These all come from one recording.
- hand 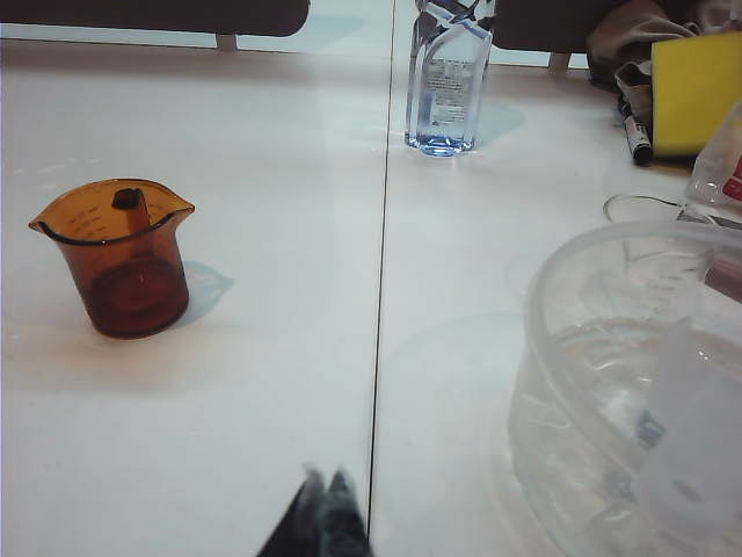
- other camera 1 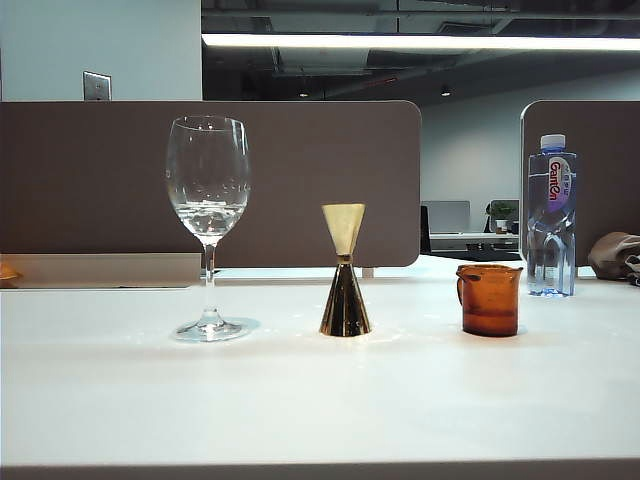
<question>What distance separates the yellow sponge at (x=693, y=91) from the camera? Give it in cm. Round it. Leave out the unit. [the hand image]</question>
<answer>42</answer>
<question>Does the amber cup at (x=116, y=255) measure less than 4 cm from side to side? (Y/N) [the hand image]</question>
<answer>N</answer>
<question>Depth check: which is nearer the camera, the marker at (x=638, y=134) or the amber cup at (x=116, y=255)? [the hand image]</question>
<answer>amber cup</answer>
